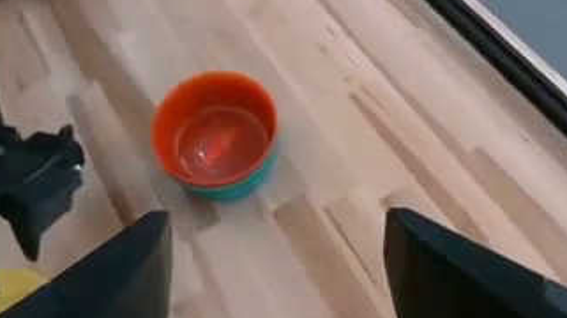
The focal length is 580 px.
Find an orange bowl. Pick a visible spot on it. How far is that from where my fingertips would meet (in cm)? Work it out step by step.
Where the fingertips would meet: pixel (287, 233), depth ≈ 10.9 cm
Orange bowl: pixel (214, 117), depth ≈ 60.9 cm
Ahead = object depth - fingertip depth = 60.9 - 10.9 = 50.0 cm
Right of the fingertips ≈ -2.9 cm
Down from the fingertips ≈ -3.8 cm
Straight-line distance = √(ahead² + right² + down²) = √(50.0² + (-2.9)² + (-3.8)²) = 50.2 cm
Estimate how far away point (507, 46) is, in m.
0.588
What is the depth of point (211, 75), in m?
0.591
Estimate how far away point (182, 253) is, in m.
0.554
